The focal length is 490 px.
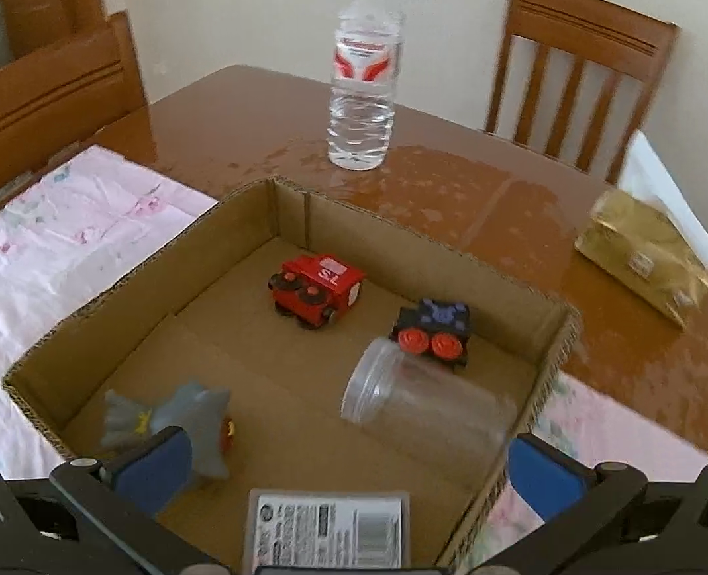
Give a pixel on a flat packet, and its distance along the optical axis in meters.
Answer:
[328, 529], 0.233 meters

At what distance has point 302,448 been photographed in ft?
0.923

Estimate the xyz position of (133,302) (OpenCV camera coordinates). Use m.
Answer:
(-0.144, 0.008, 0.301)

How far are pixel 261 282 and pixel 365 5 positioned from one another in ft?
0.858

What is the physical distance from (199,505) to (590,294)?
0.351 m

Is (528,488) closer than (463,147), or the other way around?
(528,488)

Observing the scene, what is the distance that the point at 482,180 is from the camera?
1.664ft

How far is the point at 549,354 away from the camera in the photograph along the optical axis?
30.4 centimetres

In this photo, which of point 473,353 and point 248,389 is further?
point 473,353

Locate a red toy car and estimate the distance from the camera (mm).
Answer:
(316, 288), 331 mm

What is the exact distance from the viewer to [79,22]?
5.365ft

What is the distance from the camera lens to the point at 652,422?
0.307m

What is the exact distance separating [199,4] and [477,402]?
5.641 ft

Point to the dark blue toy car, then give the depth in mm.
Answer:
[434,330], 310 mm

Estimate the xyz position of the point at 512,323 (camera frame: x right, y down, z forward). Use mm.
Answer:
(107, 23, 321)

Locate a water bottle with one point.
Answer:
[364,79]

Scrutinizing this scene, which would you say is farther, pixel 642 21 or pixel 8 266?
pixel 642 21

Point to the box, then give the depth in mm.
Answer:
[122,317], 297 mm

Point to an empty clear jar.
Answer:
(428, 403)

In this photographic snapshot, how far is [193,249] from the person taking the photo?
33.3cm

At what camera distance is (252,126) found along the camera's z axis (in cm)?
57.0

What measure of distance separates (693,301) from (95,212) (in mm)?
564

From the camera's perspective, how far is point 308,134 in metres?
0.557
